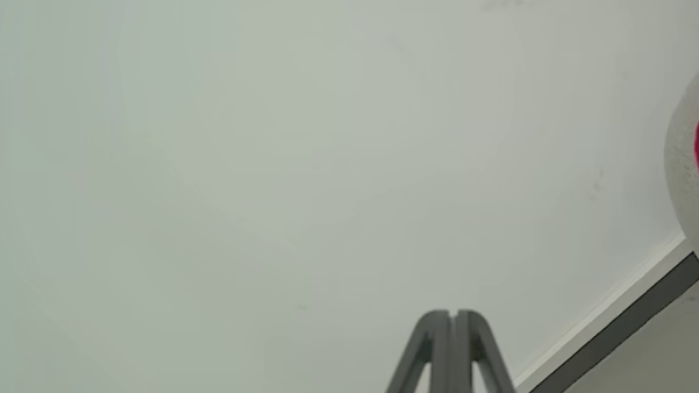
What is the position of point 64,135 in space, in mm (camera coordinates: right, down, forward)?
(-302, -61, 689)

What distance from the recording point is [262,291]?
2.421ft

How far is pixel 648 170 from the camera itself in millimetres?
635

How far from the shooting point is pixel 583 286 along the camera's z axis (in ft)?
2.29

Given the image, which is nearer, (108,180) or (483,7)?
(483,7)

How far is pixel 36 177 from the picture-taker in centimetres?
70.9

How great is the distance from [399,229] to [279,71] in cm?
21.6

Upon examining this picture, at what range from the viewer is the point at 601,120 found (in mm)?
621

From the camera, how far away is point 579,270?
688mm

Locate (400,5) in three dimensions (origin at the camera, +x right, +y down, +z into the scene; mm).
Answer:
(53, -189, 604)

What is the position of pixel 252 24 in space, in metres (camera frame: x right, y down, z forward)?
(-0.093, -0.168, 0.627)

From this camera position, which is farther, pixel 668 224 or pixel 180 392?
pixel 180 392

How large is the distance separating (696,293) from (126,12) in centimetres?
73.1

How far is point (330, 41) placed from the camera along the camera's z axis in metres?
0.62

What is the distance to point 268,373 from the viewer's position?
0.78m

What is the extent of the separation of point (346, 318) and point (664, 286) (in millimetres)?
425

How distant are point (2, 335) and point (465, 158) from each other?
0.64 metres

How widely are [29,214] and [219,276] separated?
217 mm

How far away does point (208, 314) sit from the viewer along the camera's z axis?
0.76 m

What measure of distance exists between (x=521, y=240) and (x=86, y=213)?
1.678 ft

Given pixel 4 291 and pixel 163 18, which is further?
pixel 4 291
